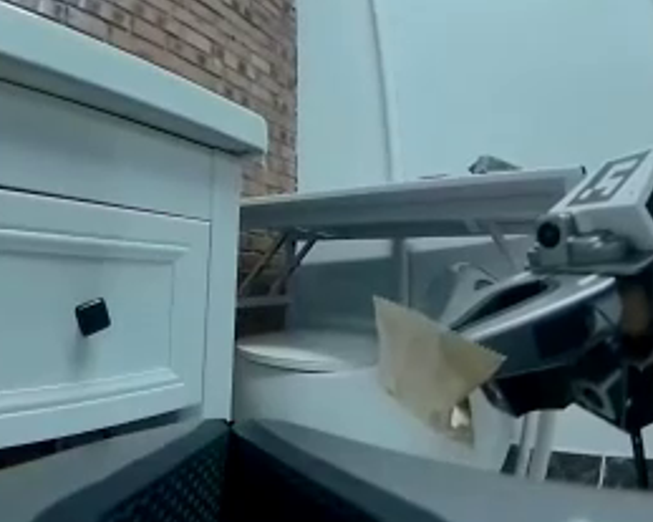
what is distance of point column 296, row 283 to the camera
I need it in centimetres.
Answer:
132.0 centimetres
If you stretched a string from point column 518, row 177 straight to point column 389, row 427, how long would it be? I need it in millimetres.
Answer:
482 millimetres
